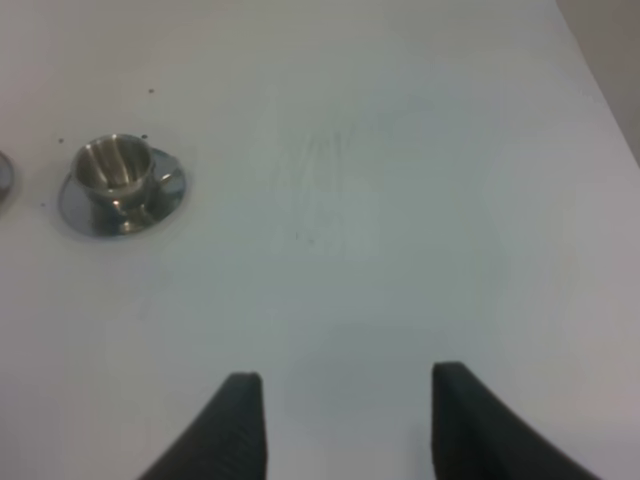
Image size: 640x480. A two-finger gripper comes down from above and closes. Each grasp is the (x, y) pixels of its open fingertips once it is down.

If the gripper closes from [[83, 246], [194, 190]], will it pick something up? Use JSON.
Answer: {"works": false, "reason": "slips"}

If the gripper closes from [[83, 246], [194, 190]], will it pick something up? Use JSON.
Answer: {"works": false, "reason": "slips"}

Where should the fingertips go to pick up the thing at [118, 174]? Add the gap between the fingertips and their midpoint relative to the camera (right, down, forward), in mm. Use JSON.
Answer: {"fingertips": [[68, 221], [181, 170]], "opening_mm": 89, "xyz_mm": [-145, -34, 455]}

